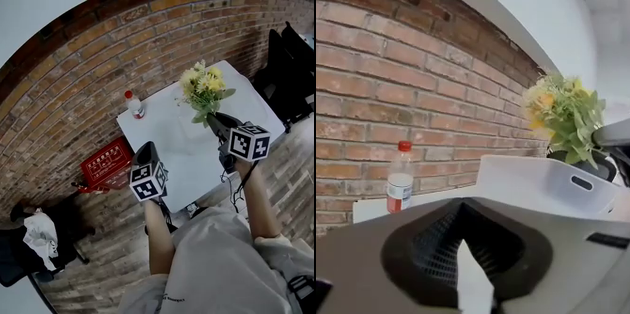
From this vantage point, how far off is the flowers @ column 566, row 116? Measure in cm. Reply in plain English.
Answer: It's about 18.9 cm away.
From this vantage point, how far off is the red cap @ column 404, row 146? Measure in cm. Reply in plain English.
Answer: It's about 29.8 cm away.
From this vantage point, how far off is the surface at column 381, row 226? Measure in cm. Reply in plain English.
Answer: It's about 6.6 cm away.
